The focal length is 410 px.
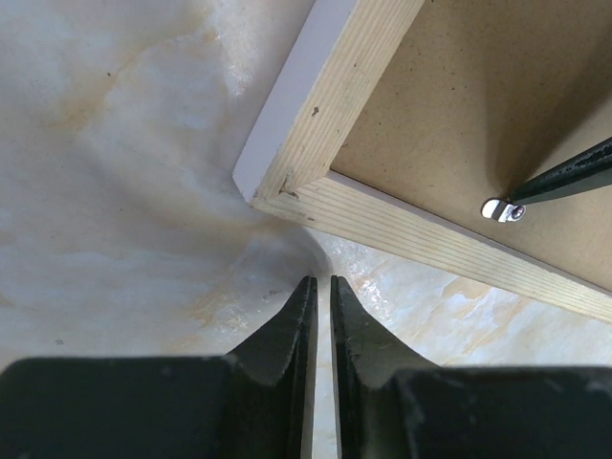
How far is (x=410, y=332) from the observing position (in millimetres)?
192

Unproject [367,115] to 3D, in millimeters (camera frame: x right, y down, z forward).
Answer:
(17, -31, 111)

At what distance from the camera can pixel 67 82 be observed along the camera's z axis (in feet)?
0.30

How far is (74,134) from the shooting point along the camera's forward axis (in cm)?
9.9

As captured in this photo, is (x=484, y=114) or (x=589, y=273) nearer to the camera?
(x=484, y=114)

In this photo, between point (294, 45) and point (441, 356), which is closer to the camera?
point (294, 45)

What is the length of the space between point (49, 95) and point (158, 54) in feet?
0.08

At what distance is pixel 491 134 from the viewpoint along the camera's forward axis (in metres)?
0.13

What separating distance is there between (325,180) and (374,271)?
6.5 cm

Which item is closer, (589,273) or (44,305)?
(44,305)

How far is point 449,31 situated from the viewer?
0.349 feet

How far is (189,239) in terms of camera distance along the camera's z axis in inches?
4.90

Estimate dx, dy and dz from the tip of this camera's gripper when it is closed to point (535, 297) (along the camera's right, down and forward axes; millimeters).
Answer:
(94, 11, 27)

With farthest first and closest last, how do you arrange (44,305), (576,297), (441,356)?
(441,356) → (576,297) → (44,305)

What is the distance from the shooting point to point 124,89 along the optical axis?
9.7 centimetres

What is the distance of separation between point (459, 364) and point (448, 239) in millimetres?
122

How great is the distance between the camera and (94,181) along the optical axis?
0.348 ft

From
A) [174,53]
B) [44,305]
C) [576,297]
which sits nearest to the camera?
[174,53]

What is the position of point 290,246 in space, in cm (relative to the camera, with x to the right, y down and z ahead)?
(-0.5, 0.6, 13.9)

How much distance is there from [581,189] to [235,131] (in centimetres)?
11.4

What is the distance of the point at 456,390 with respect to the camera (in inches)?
1.21

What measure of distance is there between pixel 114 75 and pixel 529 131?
0.13 m

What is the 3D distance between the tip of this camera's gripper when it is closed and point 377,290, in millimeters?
29

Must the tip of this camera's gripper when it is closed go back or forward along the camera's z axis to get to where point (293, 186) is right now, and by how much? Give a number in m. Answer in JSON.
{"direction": "back", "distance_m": 0.045}

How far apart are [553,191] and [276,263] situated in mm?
96

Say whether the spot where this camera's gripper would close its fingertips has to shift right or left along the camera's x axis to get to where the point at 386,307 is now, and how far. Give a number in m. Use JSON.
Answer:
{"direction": "right", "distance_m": 0.028}

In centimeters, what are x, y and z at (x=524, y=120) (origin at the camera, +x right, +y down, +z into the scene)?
(7.2, -3.6, 13.2)
